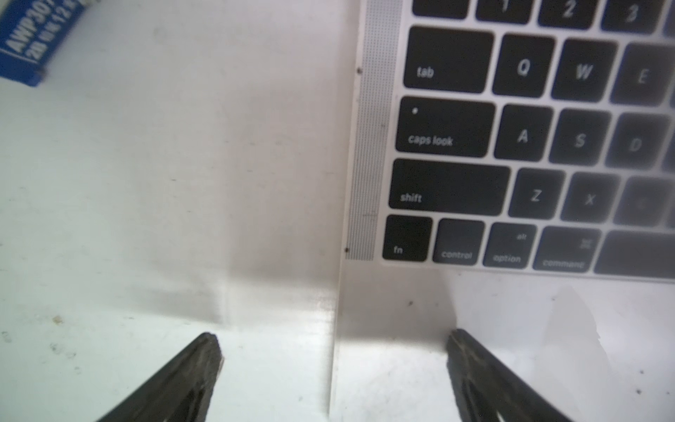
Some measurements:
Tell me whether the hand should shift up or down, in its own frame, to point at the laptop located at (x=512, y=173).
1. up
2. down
1
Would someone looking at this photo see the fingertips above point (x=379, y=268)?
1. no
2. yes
1
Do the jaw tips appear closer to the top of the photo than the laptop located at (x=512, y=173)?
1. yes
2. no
2
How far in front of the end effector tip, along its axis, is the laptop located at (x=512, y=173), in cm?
1.6 centimetres
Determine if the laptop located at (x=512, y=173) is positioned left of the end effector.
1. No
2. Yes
1
